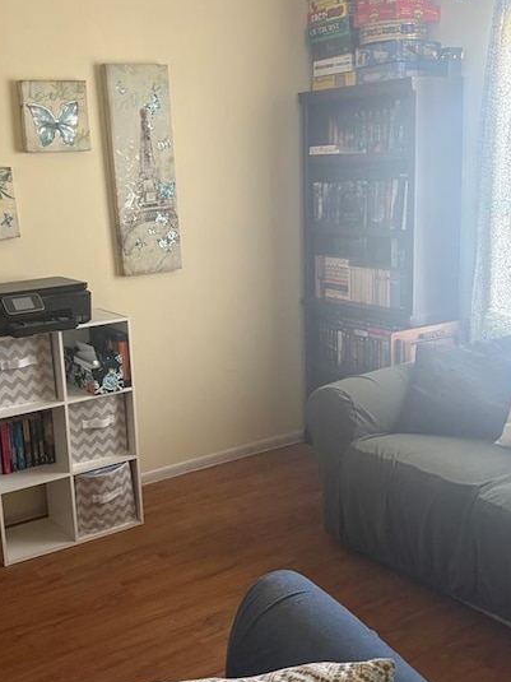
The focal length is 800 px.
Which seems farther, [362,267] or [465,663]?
[362,267]

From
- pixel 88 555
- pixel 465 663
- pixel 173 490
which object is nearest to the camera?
pixel 465 663

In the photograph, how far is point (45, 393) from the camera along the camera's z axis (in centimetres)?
313

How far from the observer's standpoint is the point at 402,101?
138 inches

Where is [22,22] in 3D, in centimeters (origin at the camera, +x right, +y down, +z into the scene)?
(-93, -128, 314)

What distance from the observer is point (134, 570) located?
9.94 feet

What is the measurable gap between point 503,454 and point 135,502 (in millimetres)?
1529

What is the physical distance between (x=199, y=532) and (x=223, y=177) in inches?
65.4

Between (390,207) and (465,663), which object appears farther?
(390,207)

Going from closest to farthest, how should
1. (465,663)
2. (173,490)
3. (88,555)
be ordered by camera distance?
(465,663), (88,555), (173,490)

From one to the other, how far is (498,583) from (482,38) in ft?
7.41

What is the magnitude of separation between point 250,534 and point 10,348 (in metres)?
1.23

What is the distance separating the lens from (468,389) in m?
3.02

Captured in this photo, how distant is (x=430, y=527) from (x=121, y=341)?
141cm

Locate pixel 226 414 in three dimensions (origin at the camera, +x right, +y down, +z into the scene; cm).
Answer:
(-15, 38, 407)

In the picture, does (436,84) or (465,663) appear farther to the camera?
(436,84)

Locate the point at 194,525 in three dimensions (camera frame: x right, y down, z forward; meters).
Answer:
(-0.26, 0.78, 3.38)

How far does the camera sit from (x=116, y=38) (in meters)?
3.39

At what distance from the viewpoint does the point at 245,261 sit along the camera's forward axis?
13.1ft

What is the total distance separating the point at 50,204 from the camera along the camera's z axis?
3.31 metres

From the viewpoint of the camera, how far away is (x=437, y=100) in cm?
351

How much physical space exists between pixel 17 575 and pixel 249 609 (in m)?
1.73

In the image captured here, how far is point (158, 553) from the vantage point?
3153mm
